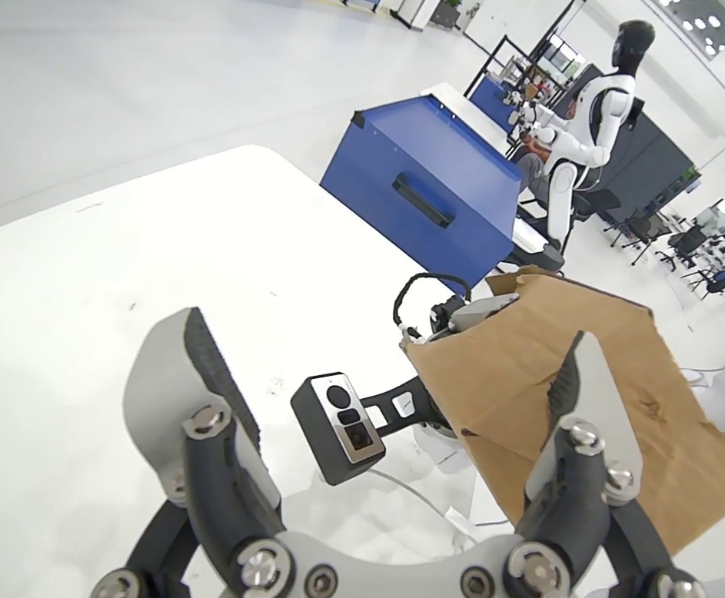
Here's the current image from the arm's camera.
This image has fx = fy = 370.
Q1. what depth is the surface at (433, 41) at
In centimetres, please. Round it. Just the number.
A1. 572

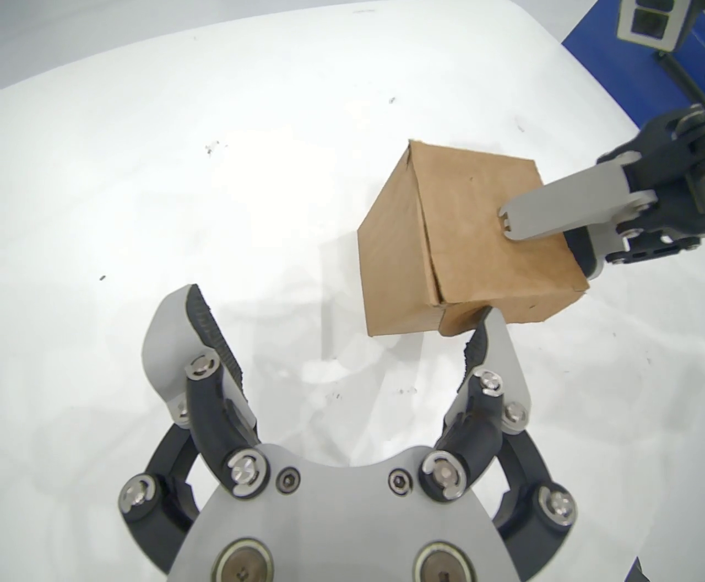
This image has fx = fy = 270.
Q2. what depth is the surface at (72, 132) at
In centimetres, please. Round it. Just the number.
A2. 17

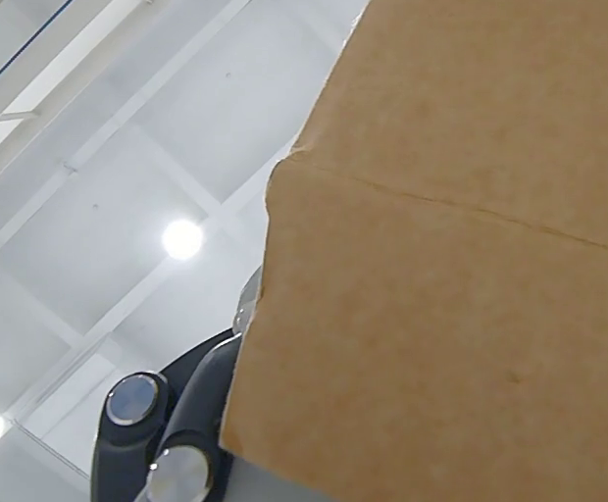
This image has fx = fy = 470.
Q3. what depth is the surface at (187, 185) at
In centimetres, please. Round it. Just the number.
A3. 364

